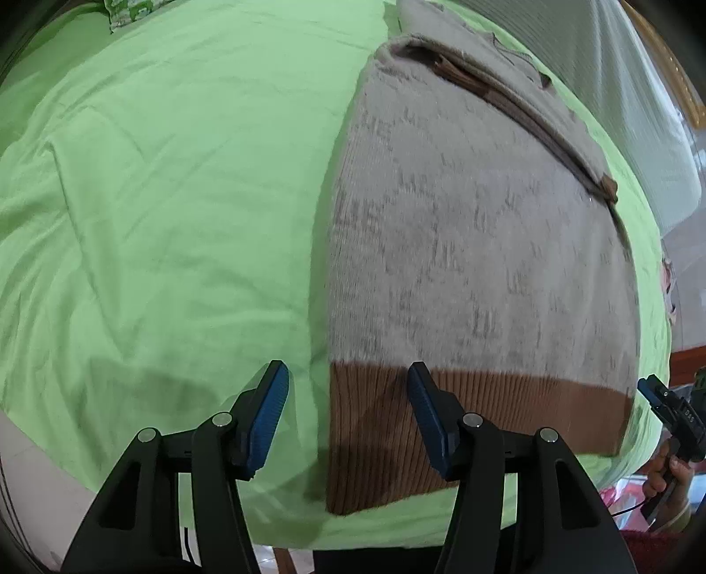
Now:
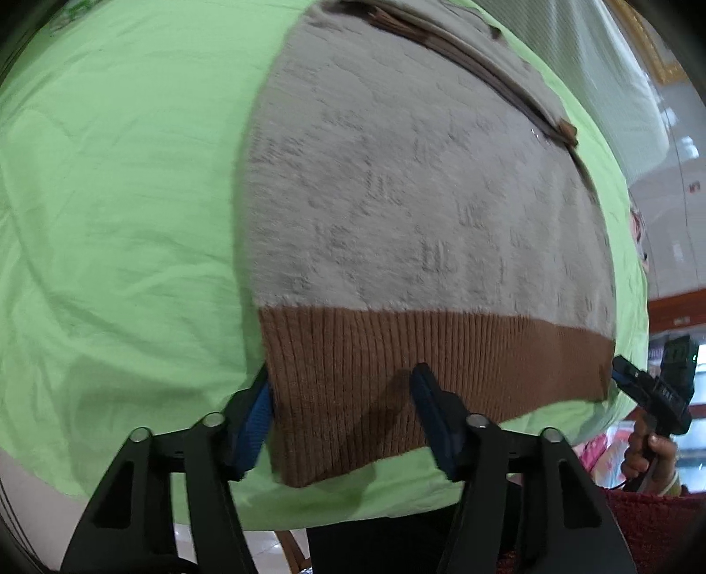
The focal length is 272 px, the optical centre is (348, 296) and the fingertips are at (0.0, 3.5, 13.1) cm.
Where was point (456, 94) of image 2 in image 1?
[512, 154]
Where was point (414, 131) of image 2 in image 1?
[476, 197]
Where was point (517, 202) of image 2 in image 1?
[558, 267]
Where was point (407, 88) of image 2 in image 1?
[470, 149]
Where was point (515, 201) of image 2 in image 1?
[556, 265]
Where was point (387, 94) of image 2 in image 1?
[454, 157]
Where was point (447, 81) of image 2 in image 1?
[504, 140]
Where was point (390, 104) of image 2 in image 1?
[456, 169]
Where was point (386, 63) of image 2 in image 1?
[451, 119]
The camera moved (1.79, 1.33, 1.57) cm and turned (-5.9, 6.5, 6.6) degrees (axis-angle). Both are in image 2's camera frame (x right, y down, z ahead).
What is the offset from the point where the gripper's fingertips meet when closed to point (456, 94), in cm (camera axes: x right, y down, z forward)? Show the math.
Same point in image 1: (512, 154)
Lens distortion: too large to triangulate
Estimated depth ≈ 18.4 cm
Right of the camera ≈ 9.9 cm
Down from the camera ≈ -18.6 cm
From the fingertips = (right, down, depth) - fingertips = (9.9, -18.6, 18.4) - (0.0, 3.5, 13.1) = (9.9, -22.1, 5.3) cm
Is that point where the fingertips would close? no
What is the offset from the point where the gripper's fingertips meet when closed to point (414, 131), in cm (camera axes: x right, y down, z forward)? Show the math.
Same point in image 1: (476, 197)
Lens distortion: too large to triangulate
Estimated depth ≈ 14.7 cm
Right of the camera ≈ 4.2 cm
Down from the camera ≈ -10.5 cm
From the fingertips = (right, down, depth) - fingertips = (4.2, -10.5, 14.7) - (0.0, 3.5, 13.1) = (4.2, -14.0, 1.6) cm
Is that point where the fingertips would close? no
